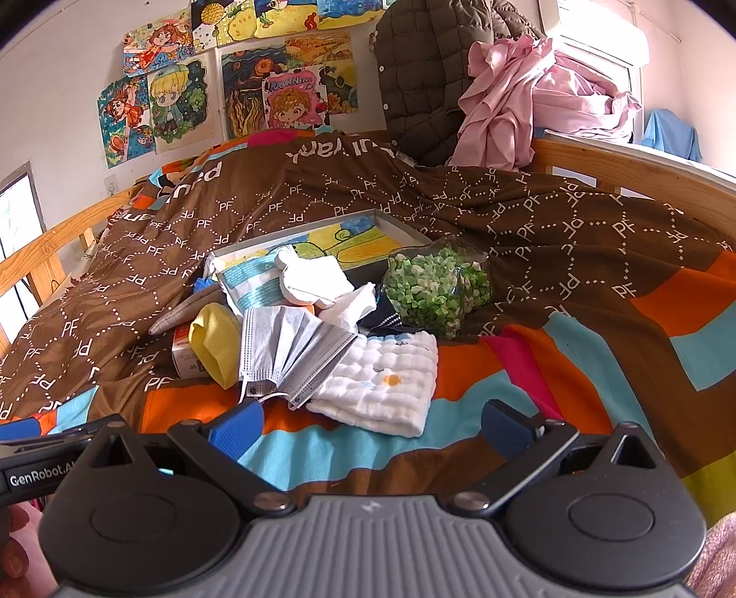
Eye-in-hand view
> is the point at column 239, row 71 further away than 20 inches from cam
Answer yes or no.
Yes.
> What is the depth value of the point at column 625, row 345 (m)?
It's 0.252 metres away.
